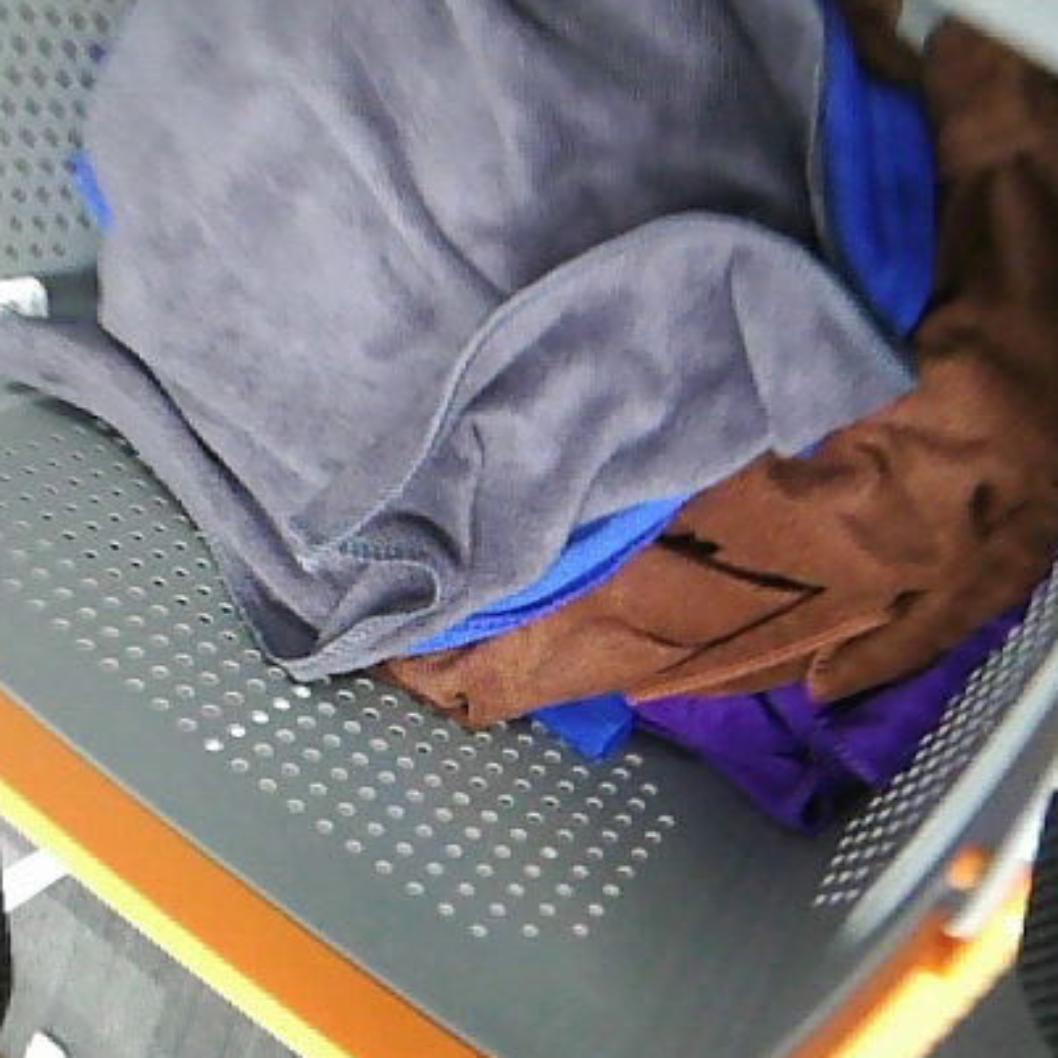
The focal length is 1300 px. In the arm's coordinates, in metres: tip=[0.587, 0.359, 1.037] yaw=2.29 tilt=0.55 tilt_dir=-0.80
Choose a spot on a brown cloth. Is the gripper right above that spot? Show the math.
Brown cloth: at (838, 567)
Going straight down, the gripper lands at: (1019, 367)
Gap right in the image ≈ -0.035 m
Gap up in the image ≈ -0.056 m
Image right, in the arm's axes = (cos(yaw), sin(yaw)) = (cos(2.29), sin(2.29)) = (-0.659, 0.752)
Image up, in the arm's axes = (-sin(yaw), cos(yaw)) = (-0.752, -0.659)
Move = gap right × image right + gap up × image up = -0.035 × (-0.659, 0.752) + (-0.056) × (-0.752, -0.659) = (0.065, 0.011) m
Target = tip + move = (0.587, 0.359) + (0.065, 0.011) = (0.652, 0.370) m
Length of the move = √(0.065² + 0.011²) = 0.066 m
Lined up (within 0.02 m)? 0.066 ≥ 0.02, so no
